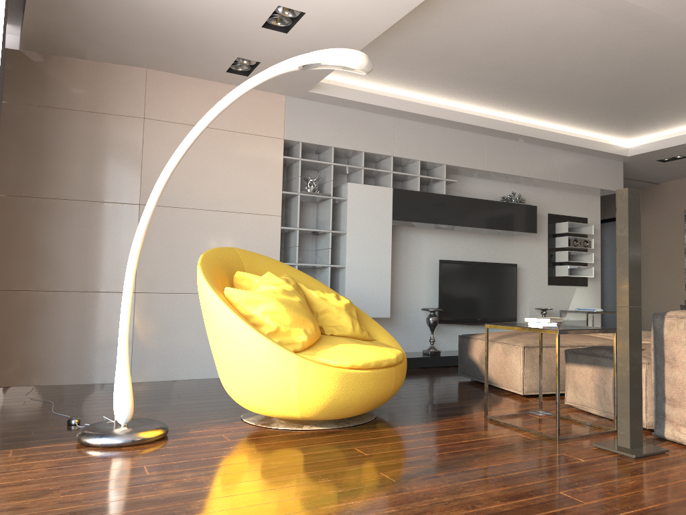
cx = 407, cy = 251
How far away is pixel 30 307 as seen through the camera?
14.3ft

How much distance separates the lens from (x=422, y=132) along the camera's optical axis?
6.08m

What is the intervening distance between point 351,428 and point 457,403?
1.03 m

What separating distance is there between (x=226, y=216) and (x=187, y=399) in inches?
66.6

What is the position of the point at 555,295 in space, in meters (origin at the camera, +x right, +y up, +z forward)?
(1.86, -0.55, 7.44)

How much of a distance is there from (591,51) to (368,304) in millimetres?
2958

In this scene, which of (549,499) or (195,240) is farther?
(195,240)

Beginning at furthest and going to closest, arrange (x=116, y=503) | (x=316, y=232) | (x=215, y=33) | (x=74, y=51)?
(x=316, y=232)
(x=74, y=51)
(x=215, y=33)
(x=116, y=503)

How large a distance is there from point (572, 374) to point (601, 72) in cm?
279

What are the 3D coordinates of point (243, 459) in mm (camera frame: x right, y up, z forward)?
(-716, -902, 2564)

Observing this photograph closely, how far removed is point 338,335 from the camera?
3634 mm

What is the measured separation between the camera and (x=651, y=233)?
9180 mm

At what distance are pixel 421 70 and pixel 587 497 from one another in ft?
12.9

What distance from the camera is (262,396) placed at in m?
2.89

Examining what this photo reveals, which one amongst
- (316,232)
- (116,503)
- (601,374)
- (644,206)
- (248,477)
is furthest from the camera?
(644,206)

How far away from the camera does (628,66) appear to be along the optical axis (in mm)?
4987

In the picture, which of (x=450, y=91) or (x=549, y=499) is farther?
(x=450, y=91)

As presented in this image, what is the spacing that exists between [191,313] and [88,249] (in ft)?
2.99

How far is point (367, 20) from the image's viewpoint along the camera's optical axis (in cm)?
384

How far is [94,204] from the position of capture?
4.55 metres

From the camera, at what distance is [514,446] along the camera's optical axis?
2862mm

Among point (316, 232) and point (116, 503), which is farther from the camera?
point (316, 232)

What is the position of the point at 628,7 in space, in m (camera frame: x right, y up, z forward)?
(1.50, 1.65, 3.99)
